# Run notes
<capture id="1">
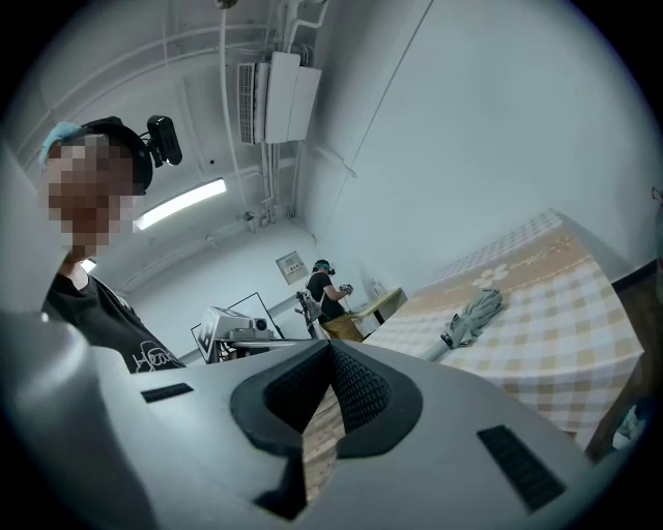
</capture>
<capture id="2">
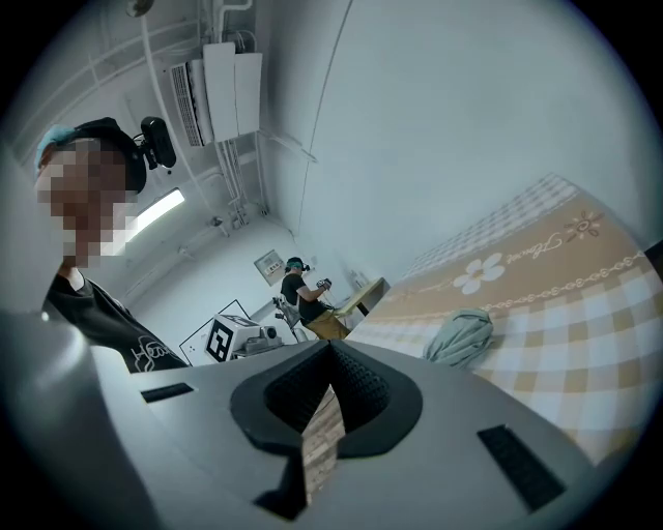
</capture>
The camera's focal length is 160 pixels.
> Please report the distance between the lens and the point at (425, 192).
about 3 ft
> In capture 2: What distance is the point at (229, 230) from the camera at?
about 9 ft
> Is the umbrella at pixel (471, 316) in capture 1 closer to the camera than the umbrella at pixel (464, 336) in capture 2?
no
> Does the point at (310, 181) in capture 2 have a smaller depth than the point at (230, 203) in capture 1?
yes
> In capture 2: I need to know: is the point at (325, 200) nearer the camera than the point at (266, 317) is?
yes
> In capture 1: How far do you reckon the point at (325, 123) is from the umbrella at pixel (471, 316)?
about 7 ft
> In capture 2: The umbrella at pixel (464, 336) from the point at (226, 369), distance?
about 1 ft
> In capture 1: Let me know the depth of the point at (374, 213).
about 5 ft
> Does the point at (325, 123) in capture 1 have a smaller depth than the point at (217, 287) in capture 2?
yes
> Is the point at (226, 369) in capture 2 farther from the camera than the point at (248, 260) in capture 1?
no
